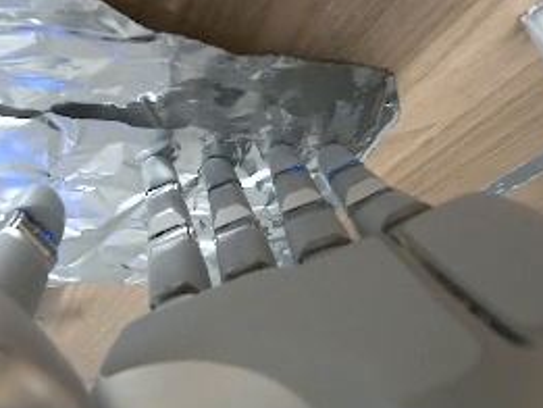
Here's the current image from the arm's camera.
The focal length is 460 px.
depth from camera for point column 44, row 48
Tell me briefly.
The camera is 12 centimetres from point column 44, row 48.
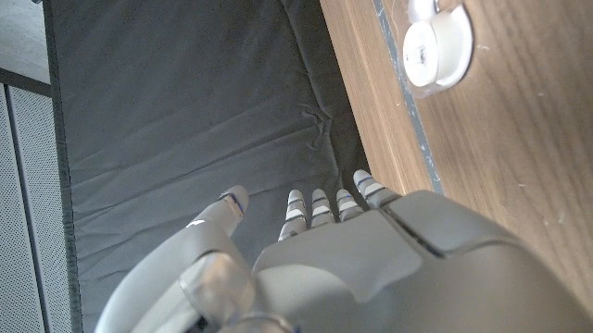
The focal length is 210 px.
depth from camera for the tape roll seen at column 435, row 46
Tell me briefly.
The camera is 15 centimetres from the tape roll seen at column 435, row 46.
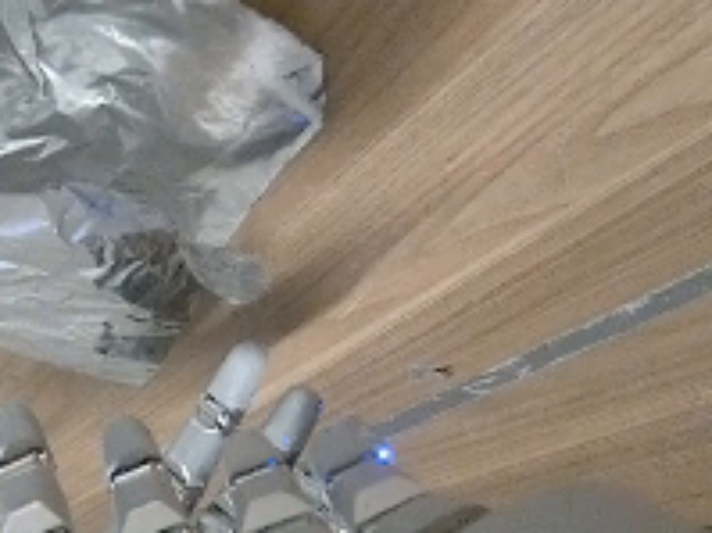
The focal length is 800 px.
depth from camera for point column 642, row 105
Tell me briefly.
The camera is 31 centimetres from point column 642, row 105.
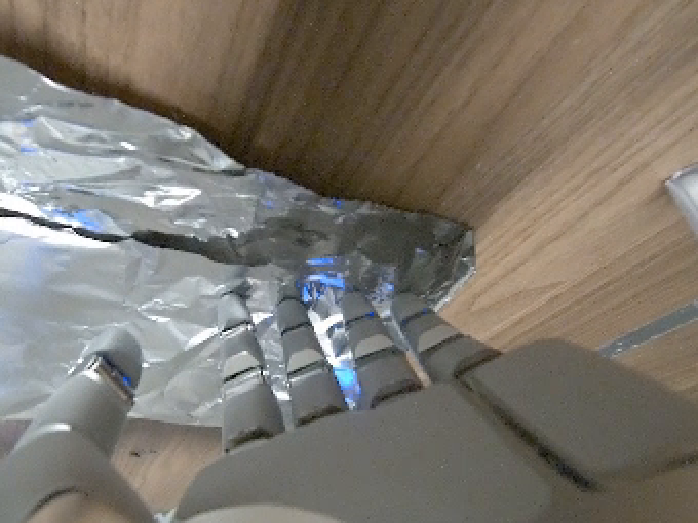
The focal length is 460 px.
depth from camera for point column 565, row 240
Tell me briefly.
The camera is 20 centimetres from point column 565, row 240.
